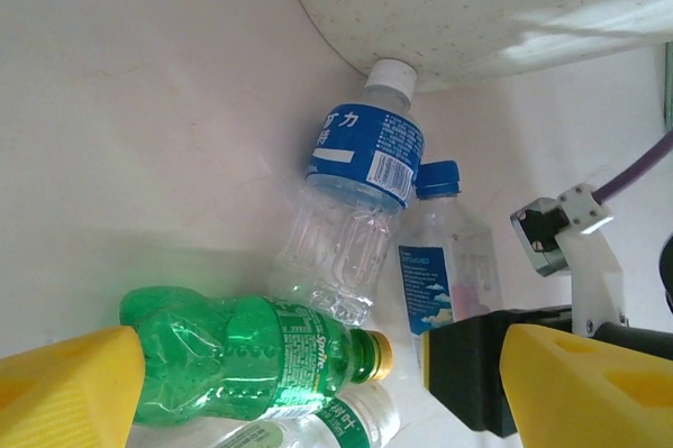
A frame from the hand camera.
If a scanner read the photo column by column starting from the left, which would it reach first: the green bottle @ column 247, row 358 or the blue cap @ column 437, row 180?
the green bottle
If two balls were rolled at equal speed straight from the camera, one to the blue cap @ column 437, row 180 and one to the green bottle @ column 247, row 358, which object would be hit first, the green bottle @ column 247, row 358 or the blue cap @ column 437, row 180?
the green bottle
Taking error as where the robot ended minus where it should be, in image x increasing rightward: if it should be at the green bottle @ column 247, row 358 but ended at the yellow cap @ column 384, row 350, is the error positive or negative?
positive
